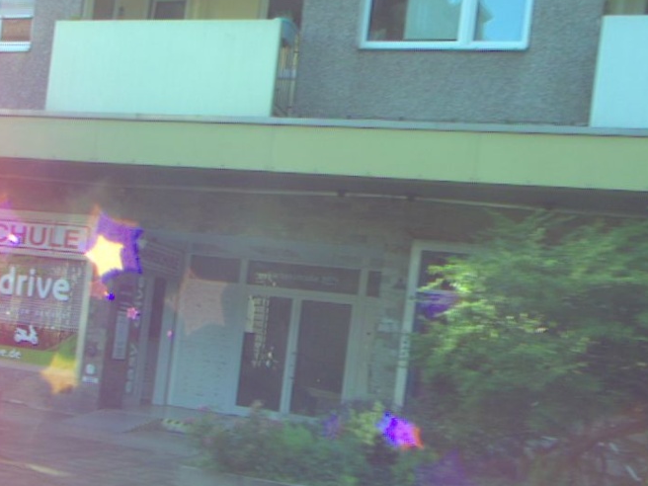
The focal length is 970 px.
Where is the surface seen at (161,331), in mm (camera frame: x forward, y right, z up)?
(17234, -2930, -1506)

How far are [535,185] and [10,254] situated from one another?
8.07 metres

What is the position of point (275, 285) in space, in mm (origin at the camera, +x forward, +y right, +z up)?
(16701, -853, -707)

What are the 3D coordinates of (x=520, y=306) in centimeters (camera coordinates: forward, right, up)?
(681, 131, -43)

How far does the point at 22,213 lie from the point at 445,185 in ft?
22.4

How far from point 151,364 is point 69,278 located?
3608 millimetres

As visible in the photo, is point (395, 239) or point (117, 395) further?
point (117, 395)

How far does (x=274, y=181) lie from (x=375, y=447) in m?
6.14

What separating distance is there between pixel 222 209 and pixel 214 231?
0.32m

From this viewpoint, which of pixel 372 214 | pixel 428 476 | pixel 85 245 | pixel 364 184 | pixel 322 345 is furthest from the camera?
pixel 322 345

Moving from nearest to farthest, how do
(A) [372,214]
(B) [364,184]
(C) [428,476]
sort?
(C) [428,476]
(B) [364,184]
(A) [372,214]

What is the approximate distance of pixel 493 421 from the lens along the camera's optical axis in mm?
7106

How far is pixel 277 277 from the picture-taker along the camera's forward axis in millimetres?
16662

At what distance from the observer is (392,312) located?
43.5 feet

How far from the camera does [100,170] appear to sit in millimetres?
13691

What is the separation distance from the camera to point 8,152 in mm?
13542

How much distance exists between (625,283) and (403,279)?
6.63 m

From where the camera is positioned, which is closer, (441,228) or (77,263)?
(441,228)

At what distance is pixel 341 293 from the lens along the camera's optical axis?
16327 mm

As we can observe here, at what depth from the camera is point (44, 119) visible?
1344 centimetres

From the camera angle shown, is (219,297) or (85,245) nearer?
(85,245)

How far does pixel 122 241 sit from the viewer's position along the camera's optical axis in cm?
1461

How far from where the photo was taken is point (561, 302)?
715cm
